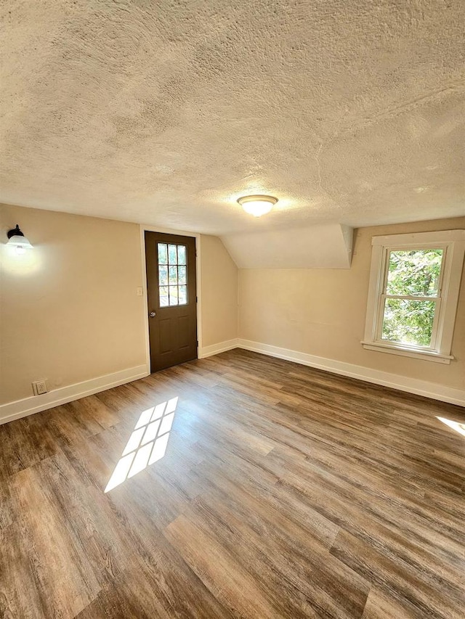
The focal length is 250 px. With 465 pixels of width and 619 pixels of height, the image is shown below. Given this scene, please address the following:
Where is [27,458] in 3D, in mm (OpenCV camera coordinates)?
(-1701, 1245, 2105)

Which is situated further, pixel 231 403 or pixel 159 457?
pixel 231 403

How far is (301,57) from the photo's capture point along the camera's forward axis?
763mm

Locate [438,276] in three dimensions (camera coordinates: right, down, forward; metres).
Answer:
(2.45, -0.39, 3.01)

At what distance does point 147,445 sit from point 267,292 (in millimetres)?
3191

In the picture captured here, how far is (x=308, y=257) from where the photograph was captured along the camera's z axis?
3887 millimetres

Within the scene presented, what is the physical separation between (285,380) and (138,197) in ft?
9.57

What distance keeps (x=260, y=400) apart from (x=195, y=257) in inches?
98.8

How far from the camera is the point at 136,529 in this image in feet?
5.05

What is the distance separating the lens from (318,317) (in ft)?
13.3

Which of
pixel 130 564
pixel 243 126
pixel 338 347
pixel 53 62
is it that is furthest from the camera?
pixel 338 347

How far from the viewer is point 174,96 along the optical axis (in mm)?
944

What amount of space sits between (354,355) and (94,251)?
3.79m

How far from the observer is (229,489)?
1.82 m

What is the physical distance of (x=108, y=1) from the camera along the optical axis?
60 centimetres

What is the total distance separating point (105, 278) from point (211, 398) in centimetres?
202

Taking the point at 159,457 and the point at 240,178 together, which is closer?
the point at 240,178

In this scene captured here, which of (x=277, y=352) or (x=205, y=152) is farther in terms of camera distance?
(x=277, y=352)

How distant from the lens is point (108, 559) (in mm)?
1377

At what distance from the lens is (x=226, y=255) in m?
4.79

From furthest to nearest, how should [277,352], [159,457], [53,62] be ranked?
[277,352] > [159,457] > [53,62]

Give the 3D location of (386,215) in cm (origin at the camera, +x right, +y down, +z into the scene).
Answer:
(169, -103, 277)

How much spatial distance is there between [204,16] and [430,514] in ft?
8.83
